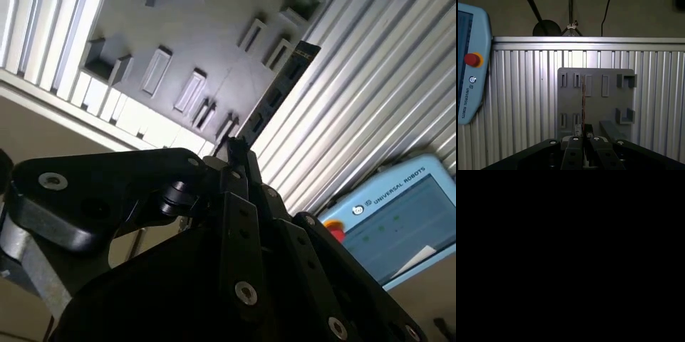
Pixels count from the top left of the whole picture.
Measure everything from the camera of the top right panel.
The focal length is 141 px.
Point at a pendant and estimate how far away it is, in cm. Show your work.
Pixel: (469, 70)
Edges: (475, 6), (475, 113)
Apparent size = 113 - 6 = 107 px
True size ≈ 25.7 cm
Distance from the camera = focal length · true size / apparent size = 141 · 25.7 / 107 = 33.9 cm
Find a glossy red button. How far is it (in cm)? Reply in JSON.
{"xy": [472, 59], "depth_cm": 31.8}
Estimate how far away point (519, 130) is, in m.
0.392
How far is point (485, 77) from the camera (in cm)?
37.8
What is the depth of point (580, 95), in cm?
37.9
